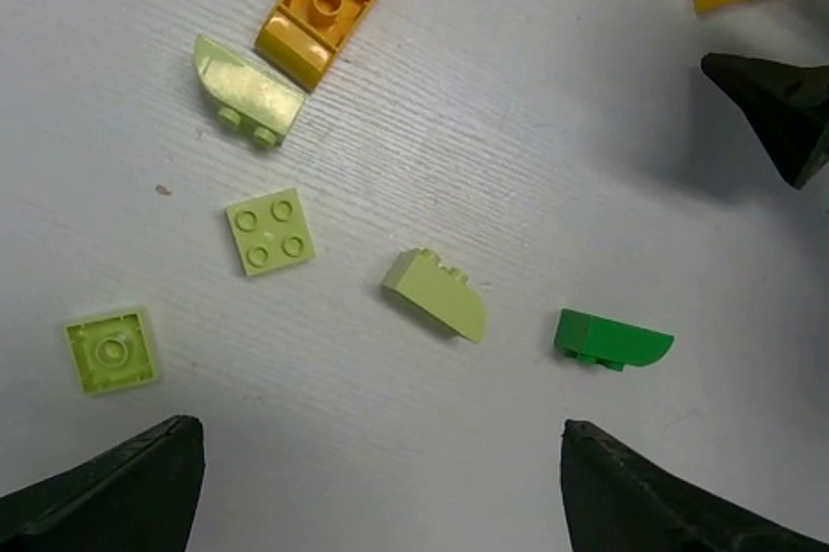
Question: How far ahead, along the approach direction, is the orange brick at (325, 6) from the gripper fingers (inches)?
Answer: 8.9 in

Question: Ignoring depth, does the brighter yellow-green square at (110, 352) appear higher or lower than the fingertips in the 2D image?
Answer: higher

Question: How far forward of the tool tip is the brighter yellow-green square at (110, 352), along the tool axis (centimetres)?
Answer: 10.8 cm

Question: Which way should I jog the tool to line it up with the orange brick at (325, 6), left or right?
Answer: left

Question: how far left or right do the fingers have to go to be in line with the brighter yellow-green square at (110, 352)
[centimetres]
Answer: left by 12.2 cm

